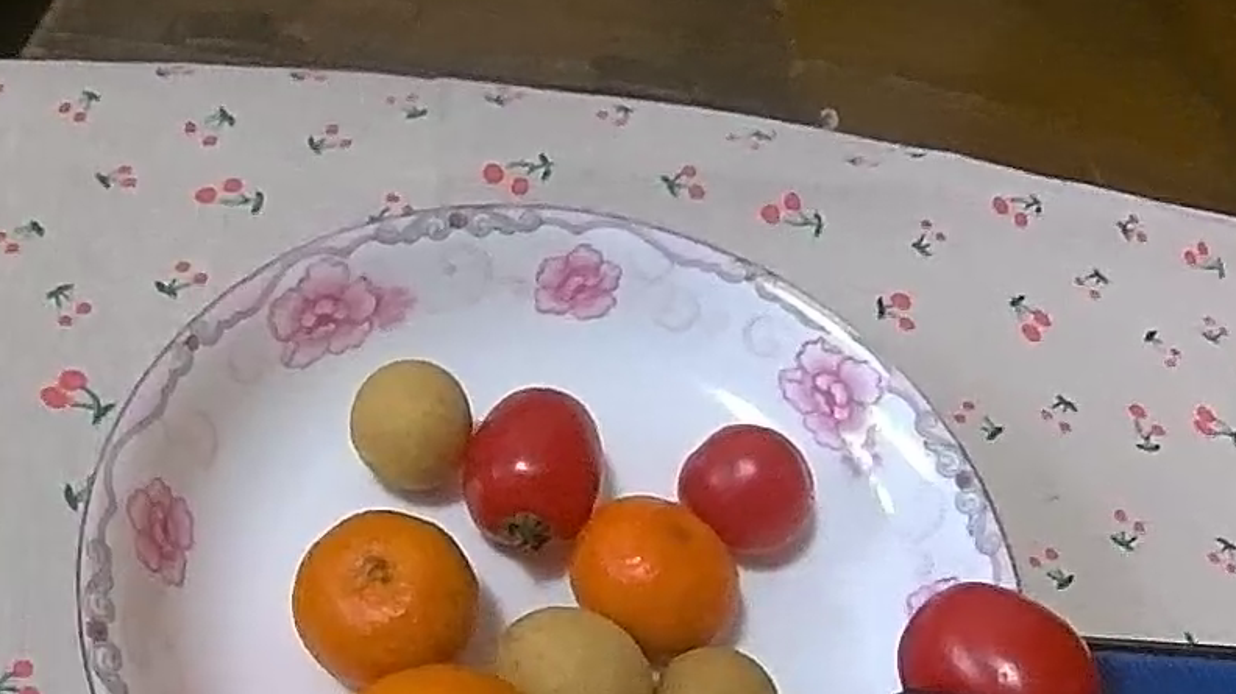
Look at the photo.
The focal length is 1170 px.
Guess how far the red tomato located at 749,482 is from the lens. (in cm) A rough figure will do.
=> The depth is 24 centimeters.
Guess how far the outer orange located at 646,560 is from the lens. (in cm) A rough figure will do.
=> The depth is 22 centimeters.
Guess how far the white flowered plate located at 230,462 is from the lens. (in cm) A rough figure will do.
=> The depth is 24 centimeters.
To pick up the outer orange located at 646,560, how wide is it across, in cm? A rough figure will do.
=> Something like 3 centimeters.
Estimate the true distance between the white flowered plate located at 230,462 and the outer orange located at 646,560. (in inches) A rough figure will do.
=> Around 3 inches, point to point.
